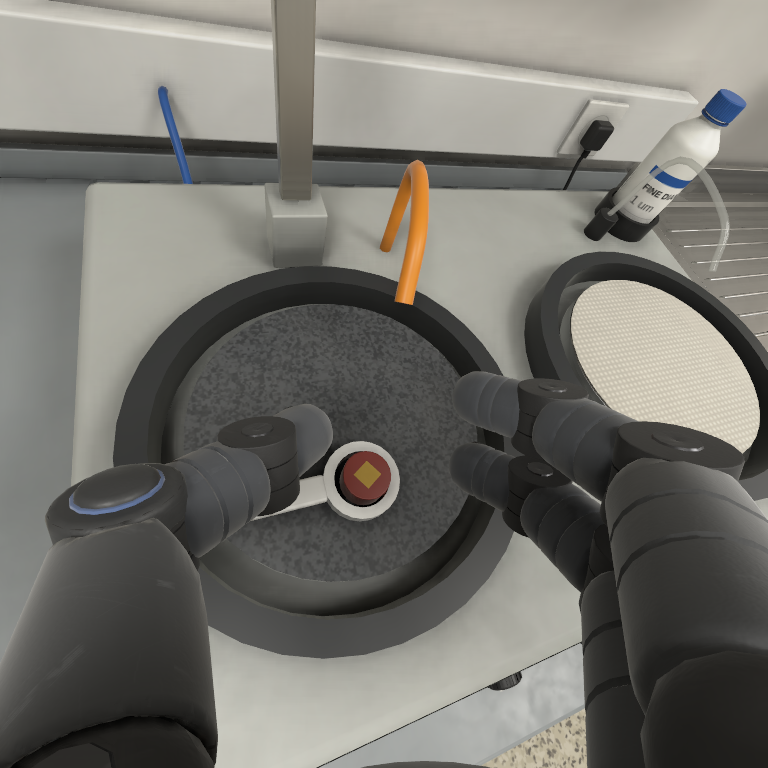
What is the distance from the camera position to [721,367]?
380mm

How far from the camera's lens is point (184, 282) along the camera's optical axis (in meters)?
0.31

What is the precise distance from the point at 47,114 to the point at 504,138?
60.6cm

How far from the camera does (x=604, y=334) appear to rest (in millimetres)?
364

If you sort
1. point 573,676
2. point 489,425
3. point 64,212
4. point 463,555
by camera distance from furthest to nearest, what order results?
point 64,212 > point 573,676 > point 463,555 > point 489,425

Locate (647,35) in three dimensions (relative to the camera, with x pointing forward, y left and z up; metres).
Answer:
(0.568, -0.392, 0.519)

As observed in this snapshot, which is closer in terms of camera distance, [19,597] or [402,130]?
[19,597]

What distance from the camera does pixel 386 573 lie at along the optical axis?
246 millimetres

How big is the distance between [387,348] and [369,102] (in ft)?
1.33

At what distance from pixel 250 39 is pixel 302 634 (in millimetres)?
571

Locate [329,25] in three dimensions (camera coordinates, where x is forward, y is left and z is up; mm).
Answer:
(454, 65, 426)

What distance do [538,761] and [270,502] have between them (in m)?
1.47

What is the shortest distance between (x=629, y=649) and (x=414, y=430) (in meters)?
0.22

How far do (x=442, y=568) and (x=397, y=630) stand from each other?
0.06 meters

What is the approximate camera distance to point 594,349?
0.35 metres

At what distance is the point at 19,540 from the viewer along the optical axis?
12.71 inches

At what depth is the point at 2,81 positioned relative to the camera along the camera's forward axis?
0.39m

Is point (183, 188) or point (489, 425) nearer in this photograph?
point (489, 425)

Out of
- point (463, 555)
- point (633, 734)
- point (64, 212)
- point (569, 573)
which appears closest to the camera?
point (633, 734)

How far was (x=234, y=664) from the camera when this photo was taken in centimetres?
20.8

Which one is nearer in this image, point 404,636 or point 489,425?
point 489,425

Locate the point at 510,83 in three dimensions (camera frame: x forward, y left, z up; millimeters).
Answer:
(538, -178, 424)

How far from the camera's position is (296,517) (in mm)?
229
